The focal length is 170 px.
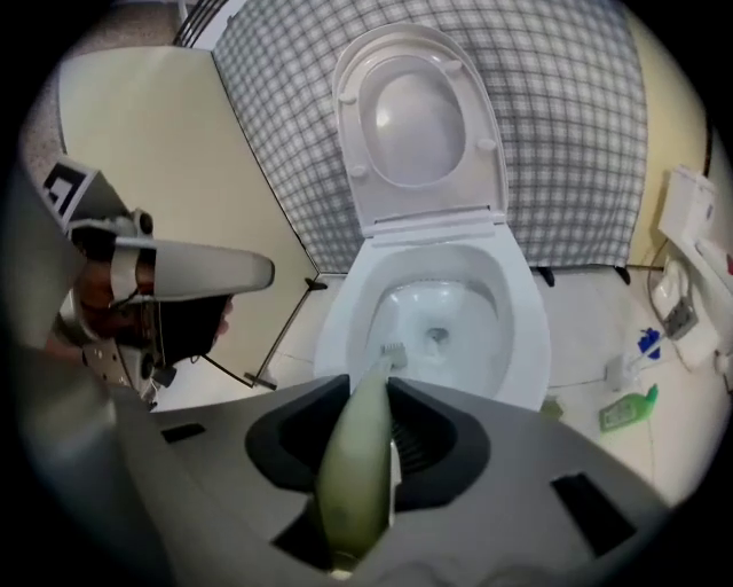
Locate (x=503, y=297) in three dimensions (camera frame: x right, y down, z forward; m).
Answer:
(0.221, 0.011, 0.239)

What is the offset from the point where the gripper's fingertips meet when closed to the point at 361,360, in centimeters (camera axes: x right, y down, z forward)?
(-0.4, 6.3, 16.9)

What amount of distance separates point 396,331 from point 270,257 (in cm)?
84.9

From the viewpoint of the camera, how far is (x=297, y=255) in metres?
1.10

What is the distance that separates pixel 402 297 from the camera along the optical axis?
48.3 centimetres

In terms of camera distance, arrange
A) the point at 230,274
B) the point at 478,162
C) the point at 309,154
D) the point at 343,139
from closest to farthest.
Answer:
the point at 230,274
the point at 478,162
the point at 343,139
the point at 309,154

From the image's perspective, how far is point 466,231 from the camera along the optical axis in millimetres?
346

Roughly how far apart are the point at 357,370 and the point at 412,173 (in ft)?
1.54

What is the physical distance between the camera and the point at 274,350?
86.9 centimetres

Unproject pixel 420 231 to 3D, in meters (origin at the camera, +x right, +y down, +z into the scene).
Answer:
(0.131, -0.149, 0.404)

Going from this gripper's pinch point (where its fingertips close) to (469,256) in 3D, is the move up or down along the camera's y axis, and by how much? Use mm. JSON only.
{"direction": "up", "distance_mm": 130}

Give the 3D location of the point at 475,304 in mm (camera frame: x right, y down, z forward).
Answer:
(270, 34, 391)

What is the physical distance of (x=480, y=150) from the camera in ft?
0.88

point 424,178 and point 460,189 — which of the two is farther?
point 424,178

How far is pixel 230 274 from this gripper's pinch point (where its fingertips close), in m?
0.10

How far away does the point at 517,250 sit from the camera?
10.56 inches

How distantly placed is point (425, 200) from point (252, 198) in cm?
93.3

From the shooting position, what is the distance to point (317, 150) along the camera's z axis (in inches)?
24.54

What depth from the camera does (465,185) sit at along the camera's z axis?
1.073 feet

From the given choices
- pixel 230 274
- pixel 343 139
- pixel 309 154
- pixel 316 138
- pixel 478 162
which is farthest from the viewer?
pixel 309 154

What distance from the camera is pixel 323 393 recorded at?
0.259 ft

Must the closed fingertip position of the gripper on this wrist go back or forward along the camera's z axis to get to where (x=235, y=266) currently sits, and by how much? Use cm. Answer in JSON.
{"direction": "back", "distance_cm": 2.0}

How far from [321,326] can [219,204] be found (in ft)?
2.68

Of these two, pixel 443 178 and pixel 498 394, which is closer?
pixel 498 394

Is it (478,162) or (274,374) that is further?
(274,374)

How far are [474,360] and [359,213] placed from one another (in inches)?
19.11

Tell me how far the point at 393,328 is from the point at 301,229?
0.91 m
